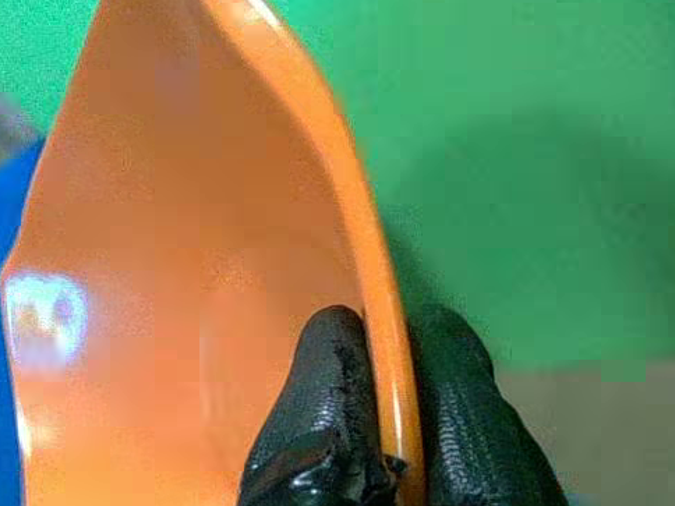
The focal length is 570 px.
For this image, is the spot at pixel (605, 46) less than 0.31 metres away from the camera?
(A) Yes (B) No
(A) Yes

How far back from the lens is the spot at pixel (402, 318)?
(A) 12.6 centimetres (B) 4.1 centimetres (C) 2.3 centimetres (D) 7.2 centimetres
(D) 7.2 centimetres

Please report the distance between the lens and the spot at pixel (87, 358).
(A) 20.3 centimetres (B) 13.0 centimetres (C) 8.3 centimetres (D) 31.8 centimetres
(A) 20.3 centimetres

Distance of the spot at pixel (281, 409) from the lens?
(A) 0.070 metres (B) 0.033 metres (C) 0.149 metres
(A) 0.070 metres

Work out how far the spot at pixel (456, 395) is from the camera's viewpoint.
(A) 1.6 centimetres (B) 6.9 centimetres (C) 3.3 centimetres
(B) 6.9 centimetres

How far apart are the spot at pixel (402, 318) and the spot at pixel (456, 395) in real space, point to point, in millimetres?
11 millimetres

